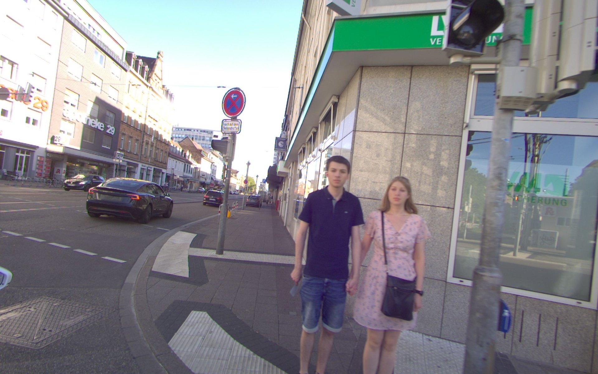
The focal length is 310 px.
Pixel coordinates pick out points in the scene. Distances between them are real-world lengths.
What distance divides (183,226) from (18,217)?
4.73m

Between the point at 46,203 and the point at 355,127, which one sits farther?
the point at 46,203

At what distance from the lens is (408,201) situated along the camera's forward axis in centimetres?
230

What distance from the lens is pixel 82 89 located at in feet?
112

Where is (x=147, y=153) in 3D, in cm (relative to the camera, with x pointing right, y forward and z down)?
(-2642, 5296, -688)

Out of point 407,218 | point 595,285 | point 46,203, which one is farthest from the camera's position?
point 46,203

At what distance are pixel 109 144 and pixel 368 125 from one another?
151 ft

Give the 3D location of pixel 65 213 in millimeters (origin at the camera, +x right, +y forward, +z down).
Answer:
(-8205, 10723, 605)

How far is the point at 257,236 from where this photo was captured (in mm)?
11184

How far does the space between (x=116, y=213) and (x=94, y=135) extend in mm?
34932

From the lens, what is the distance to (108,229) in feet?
28.9

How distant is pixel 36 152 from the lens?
2865 centimetres

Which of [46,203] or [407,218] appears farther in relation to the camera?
[46,203]

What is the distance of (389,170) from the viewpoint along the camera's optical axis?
401 centimetres

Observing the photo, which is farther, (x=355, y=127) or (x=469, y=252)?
(x=355, y=127)

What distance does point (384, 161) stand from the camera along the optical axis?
402 cm

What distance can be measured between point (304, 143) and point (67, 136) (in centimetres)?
3480

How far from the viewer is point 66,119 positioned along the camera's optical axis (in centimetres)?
3203

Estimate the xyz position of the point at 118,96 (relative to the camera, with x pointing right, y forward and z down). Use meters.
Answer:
(-24.57, 41.46, -12.81)

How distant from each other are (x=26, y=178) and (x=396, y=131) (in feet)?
117

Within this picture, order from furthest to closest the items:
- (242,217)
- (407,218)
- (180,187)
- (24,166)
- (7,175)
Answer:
(180,187), (24,166), (7,175), (242,217), (407,218)

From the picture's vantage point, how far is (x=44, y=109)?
2905cm

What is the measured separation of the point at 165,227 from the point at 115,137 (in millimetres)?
38387
